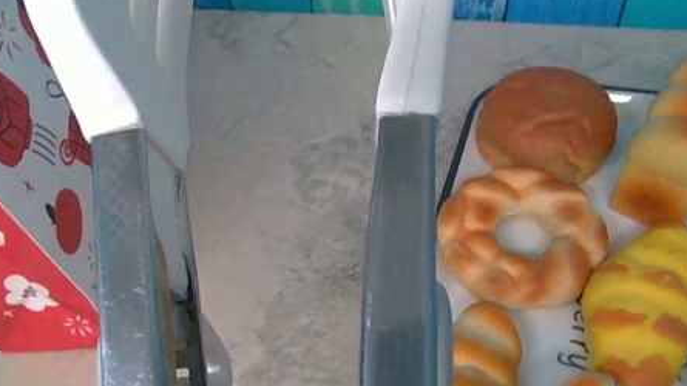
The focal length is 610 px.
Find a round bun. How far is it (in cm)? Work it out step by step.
Position in the image: (547, 122)
Edges: (481, 108), (616, 135)
Size in pixels = sqrt((616 - 481)^2 + (135 - 108)^2) = 138 px
Real size: about 9.1 cm
Depth = focal length * real size / size in pixels = 610 * 9.1 / 138 = 40.2 cm
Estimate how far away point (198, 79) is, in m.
0.587
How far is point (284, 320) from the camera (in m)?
0.419
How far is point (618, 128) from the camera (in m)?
0.445
